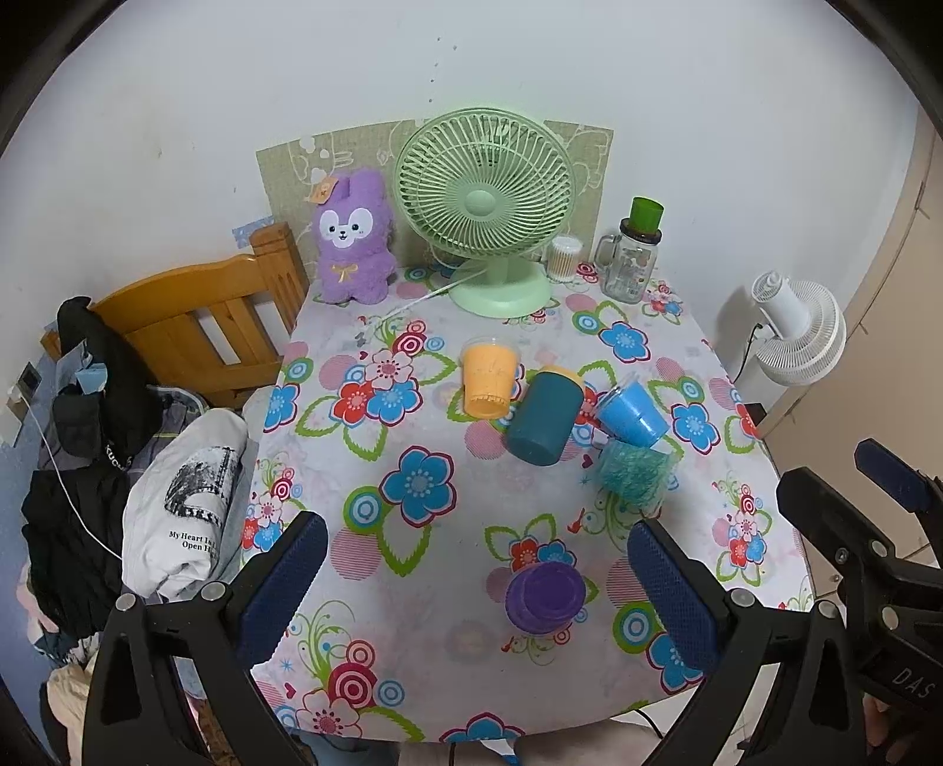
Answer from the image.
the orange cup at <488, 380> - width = 2.4 inches
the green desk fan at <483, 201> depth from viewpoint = 14.0 inches
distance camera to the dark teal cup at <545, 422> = 15.1 inches
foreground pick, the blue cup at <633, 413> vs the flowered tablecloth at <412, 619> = The flowered tablecloth
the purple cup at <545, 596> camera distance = 10.0 inches
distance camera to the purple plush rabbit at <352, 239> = 19.5 inches
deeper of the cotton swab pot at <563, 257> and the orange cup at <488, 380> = The cotton swab pot
